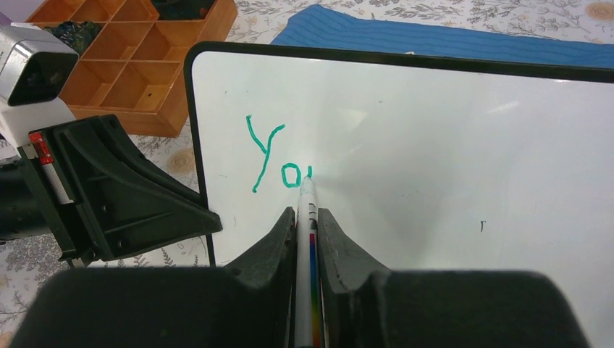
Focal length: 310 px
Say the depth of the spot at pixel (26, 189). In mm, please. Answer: 201
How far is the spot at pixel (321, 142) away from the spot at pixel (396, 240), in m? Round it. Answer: 0.07
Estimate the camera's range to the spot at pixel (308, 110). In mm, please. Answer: 180
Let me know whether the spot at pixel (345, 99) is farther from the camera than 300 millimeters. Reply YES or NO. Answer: NO
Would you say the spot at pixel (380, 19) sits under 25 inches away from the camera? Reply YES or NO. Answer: YES
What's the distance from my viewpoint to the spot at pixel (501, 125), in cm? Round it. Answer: 15
